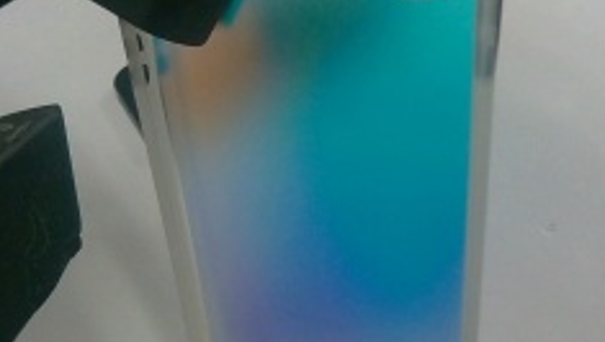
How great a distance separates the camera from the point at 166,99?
123 mm

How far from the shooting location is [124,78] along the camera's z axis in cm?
32.6

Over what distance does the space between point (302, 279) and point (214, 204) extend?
29 millimetres

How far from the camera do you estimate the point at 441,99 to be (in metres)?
0.11

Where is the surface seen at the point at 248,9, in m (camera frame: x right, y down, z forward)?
(-0.011, -0.032, 0.109)

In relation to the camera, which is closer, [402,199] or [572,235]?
[402,199]

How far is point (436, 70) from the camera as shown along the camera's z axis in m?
0.10

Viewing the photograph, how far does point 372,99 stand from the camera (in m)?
0.11

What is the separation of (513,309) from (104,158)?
217mm

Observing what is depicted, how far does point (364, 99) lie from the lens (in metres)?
0.11

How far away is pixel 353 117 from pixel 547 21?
22.1 centimetres

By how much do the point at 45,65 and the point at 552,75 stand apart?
310 millimetres

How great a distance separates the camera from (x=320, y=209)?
0.13m

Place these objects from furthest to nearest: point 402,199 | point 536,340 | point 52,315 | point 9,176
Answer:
point 52,315
point 536,340
point 402,199
point 9,176

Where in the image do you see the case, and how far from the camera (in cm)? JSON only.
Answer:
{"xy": [333, 160], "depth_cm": 12.2}

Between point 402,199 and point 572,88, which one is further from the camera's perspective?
point 572,88

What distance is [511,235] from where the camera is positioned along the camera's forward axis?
22.4 centimetres

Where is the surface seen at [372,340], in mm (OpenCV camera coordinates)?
(18, 44, 147)
